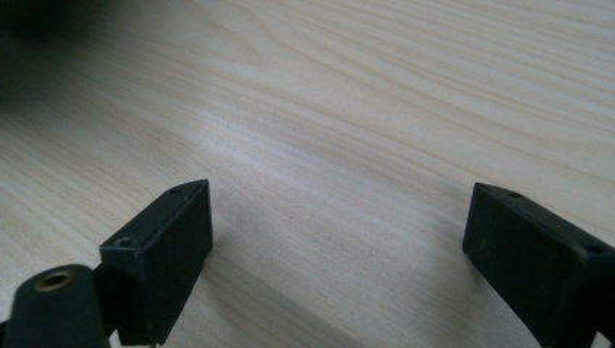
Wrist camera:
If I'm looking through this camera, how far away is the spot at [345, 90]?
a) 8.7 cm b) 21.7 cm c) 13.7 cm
c
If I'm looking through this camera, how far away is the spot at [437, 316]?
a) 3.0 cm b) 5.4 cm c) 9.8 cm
c
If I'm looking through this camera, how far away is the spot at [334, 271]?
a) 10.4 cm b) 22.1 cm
a
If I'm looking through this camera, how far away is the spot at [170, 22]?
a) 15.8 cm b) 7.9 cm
a
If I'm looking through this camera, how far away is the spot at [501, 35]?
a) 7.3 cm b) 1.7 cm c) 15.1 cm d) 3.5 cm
c
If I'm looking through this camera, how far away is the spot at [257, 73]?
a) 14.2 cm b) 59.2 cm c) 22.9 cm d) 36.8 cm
a
